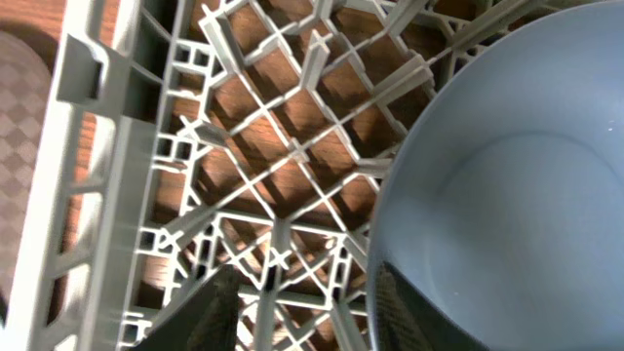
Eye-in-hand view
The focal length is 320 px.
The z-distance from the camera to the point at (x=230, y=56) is 0.187 m.
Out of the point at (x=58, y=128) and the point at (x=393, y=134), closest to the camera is the point at (x=58, y=128).
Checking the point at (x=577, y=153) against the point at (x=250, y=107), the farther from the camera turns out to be the point at (x=250, y=107).
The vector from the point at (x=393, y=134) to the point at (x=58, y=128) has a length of 0.206 m.
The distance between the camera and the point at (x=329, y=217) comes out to 0.241 m.
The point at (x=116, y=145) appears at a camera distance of 0.176 m.
